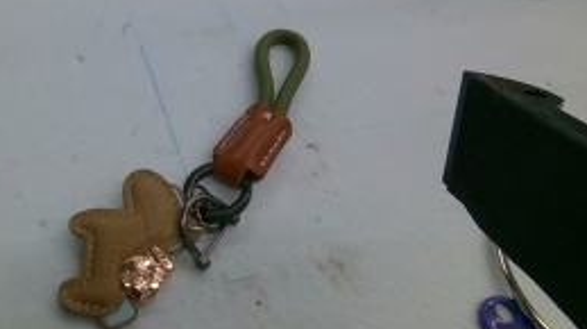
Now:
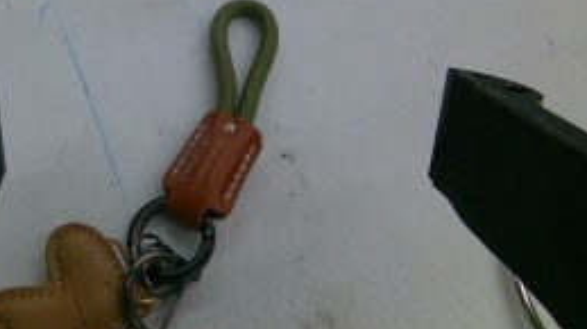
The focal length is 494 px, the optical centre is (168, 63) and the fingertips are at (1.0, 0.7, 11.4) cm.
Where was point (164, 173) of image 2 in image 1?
[213, 147]
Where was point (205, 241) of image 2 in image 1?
[243, 193]
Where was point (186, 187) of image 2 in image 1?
[231, 155]
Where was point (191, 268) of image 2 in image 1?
[231, 213]
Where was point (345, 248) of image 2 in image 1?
[356, 216]
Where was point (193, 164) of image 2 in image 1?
[237, 139]
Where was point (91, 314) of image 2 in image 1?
[156, 232]
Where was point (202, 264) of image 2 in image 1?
[240, 209]
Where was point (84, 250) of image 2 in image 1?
[152, 189]
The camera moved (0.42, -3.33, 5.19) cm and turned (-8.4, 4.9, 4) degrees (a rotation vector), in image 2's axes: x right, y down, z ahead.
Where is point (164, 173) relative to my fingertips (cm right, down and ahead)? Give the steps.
In image 1: (213, 147)
Lens distortion: small
Without the rotation = (213, 147) rotated by (8.4, -4.9, -4) degrees = (173, 72)
Shift in y = 72 - 173 = -101 px
Pixels from centre = 72 - 63 = 9 px
Depth = (focal length · move down - pixels from centre · move ahead) / shift = (494 · (-3.33) - 9 · 5.19) / (-101) = (-1645.02 - 46.71) / (-101) = -1691.73 / (-101) = 16.7 cm
Right of the camera = (x - centre x) · depth / focal length = (164 - 168) · 16.7 / 494 = -0.1 cm
Down from the camera = (y - centre y) · depth / focal length = (173 - 63) · 16.7 / 494 = 3.7 cm
From the fingertips = (right, down, depth) - fingertips = (-0.1, 3.7, 16.7) - (1.0, 0.7, 11.4) = (-1.1, 3.0, 5.3) cm
Between the fingers? no
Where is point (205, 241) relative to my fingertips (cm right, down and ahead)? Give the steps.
In image 1: (243, 193)
Lens distortion: small
Without the rotation = (243, 193) rotated by (8.4, -4.9, -4) degrees = (205, 113)
Shift in y = 113 - 241 = -128 px
Pixels from centre = 113 - 63 = 50 px
Depth = (focal length · move down - pixels from centre · move ahead) / shift = (494 · (-3.33) - 50 · 5.19) / (-128) = (-1645.02 - 259.5) / (-128) = -1904.52 / (-128) = 14.9 cm
Right of the camera = (x - centre x) · depth / focal length = (205 - 168) · 14.9 / 494 = 1.1 cm
Down from the camera = (y - centre y) · depth / focal length = (241 - 63) · 14.9 / 494 = 5.4 cm
From the fingertips = (right, down, depth) - fingertips = (1.1, 5.4, 14.9) - (1.0, 0.7, 11.4) = (0.1, 4.7, 3.5) cm
Between the fingers? no
